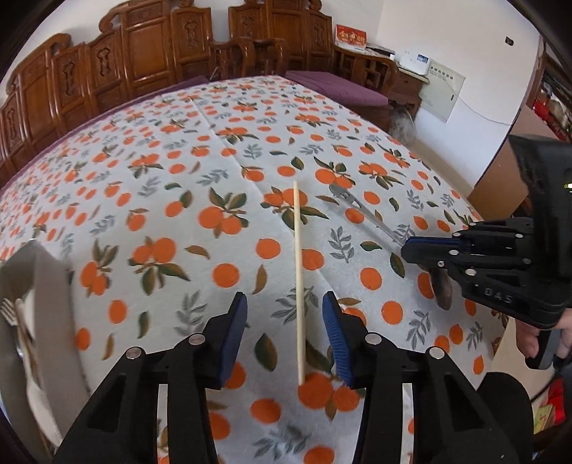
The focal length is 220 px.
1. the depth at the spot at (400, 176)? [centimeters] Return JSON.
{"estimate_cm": 27.2}
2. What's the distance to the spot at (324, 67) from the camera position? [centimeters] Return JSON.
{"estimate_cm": 110.6}
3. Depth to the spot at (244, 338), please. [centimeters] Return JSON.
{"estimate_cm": 14.0}
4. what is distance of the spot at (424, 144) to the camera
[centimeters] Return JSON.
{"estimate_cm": 134.0}
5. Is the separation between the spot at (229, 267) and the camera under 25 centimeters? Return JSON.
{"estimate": true}
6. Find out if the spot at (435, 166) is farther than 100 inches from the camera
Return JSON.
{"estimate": false}
